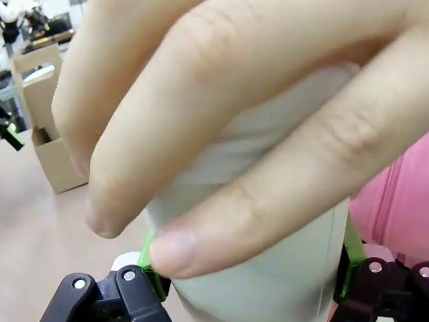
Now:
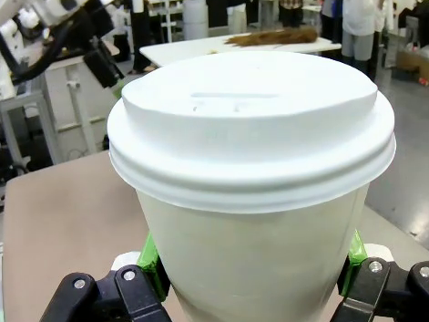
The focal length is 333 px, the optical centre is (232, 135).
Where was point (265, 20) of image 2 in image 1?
hidden
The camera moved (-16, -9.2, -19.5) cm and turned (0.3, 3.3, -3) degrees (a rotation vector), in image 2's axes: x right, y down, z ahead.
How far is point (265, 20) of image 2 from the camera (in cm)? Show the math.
Same point in image 1: hidden, so can't triangulate
Depth ≈ 548.6 cm
